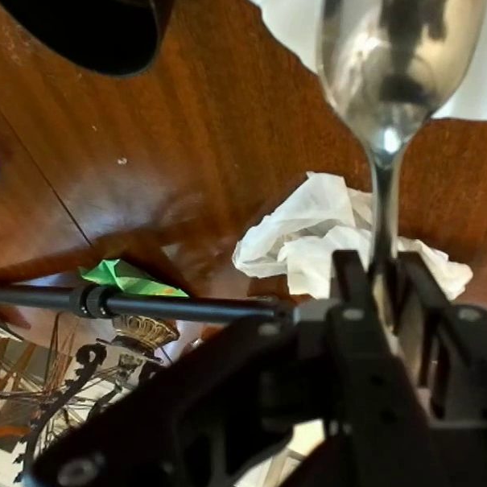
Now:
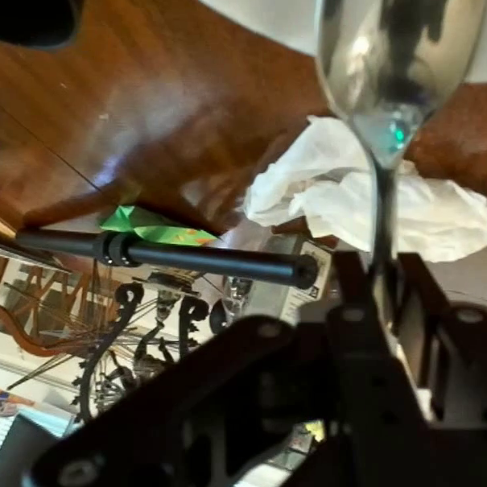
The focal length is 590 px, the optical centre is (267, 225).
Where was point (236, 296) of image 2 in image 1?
hidden
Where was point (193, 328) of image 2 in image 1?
hidden
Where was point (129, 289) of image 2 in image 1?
[91, 350]
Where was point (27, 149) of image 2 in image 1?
[31, 192]
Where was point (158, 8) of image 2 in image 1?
[204, 64]
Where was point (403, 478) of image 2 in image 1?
on the gripper
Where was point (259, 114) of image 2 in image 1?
[264, 168]
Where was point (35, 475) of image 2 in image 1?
on the gripper
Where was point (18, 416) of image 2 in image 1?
out of view
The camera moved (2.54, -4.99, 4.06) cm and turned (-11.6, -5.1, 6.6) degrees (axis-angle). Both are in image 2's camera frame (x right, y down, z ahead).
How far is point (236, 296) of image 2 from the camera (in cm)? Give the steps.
In image 1: hidden, so can't triangulate
Depth ≈ 59.1 cm
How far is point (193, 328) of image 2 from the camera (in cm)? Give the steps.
In image 1: hidden, so can't triangulate
Depth ≈ 62.3 cm
